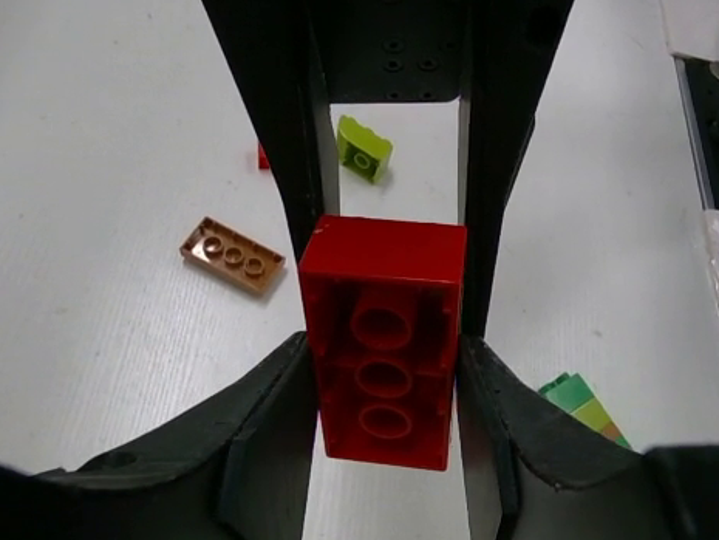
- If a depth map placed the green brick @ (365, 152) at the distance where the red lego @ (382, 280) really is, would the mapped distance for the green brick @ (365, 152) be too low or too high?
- too low
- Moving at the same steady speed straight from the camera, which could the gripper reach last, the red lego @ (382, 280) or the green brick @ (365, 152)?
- the green brick
